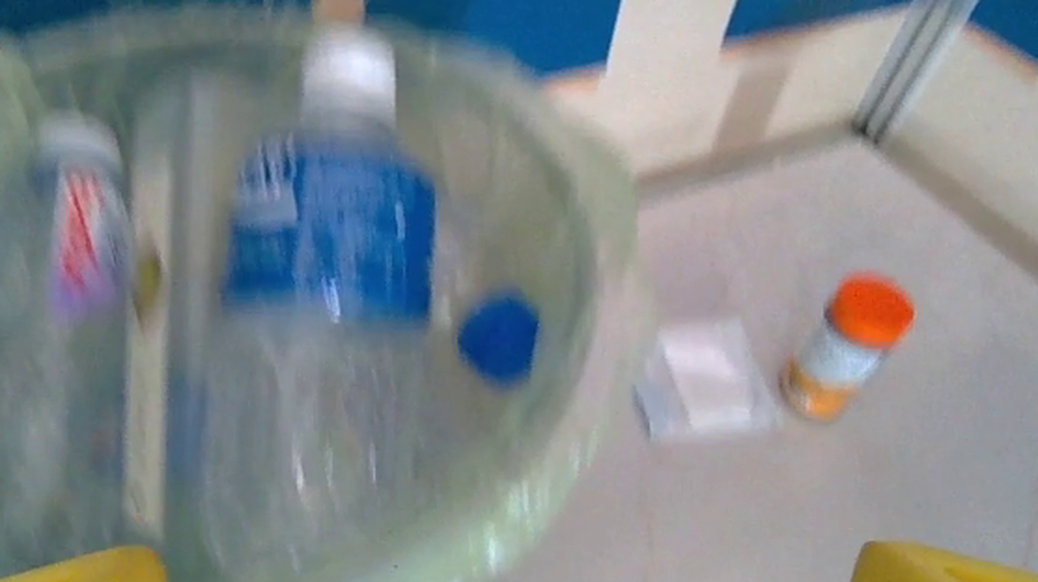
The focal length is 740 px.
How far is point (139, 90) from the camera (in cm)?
31.7
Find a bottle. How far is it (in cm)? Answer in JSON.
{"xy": [870, 312], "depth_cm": 48.7}
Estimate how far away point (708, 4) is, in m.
0.614
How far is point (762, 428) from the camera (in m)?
0.547
